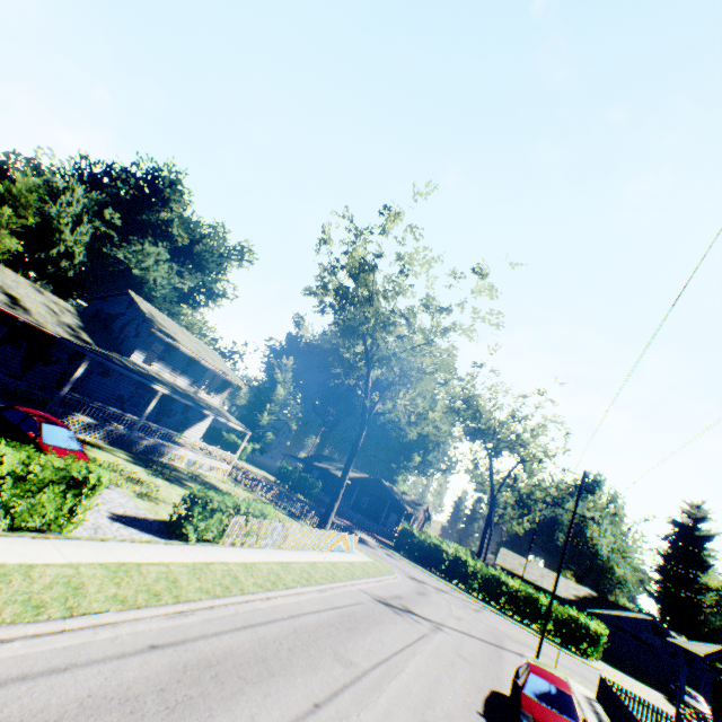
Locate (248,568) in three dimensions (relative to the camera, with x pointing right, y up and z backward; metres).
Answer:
(-4.13, -7.62, -13.29)

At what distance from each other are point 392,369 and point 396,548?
70.2ft

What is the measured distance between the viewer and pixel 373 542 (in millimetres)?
38312

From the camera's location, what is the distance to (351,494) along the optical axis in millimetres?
56906

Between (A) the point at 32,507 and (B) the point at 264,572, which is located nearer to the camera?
(A) the point at 32,507

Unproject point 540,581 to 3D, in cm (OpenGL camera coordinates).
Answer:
(2312, -2833, -4638)

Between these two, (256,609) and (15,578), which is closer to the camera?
(15,578)

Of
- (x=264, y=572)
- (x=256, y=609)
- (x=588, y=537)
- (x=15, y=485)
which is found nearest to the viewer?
(x=15, y=485)

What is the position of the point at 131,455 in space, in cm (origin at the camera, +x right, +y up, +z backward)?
(-1433, -588, -2253)

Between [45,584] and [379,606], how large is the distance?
14.1 meters

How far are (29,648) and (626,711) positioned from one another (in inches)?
849

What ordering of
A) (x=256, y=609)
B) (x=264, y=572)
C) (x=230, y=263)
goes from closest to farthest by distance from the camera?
1. (x=256, y=609)
2. (x=264, y=572)
3. (x=230, y=263)

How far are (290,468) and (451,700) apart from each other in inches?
1589

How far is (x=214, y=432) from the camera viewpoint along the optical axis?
56625mm

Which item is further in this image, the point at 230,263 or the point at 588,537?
the point at 588,537

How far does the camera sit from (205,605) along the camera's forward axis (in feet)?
30.9

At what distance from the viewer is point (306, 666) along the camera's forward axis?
902 cm

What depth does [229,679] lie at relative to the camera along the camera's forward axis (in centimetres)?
721

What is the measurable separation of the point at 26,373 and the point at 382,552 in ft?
102

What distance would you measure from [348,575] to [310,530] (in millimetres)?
3056

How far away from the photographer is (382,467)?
76.8m

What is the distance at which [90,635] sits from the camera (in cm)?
659

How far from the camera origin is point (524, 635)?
90.9ft
